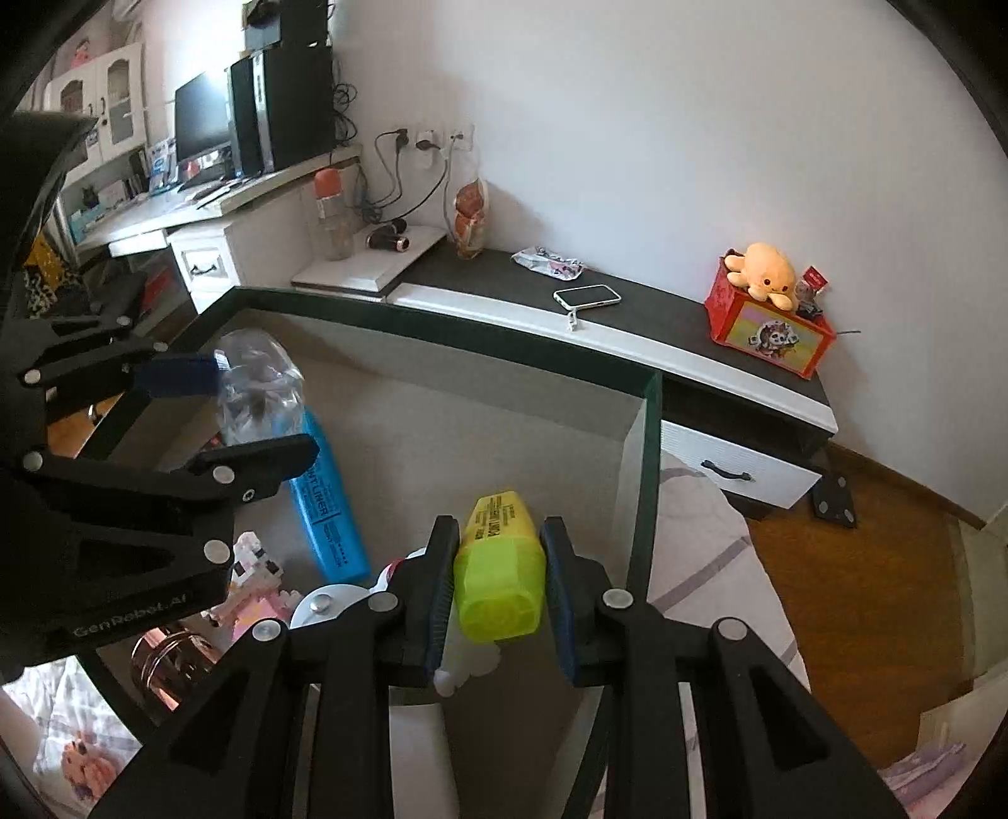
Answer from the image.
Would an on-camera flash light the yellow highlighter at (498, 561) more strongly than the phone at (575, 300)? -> yes
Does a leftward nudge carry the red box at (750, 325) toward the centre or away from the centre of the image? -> toward the centre
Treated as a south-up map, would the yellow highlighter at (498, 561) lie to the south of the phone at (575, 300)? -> no
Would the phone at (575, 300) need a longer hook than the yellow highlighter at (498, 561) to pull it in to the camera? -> yes
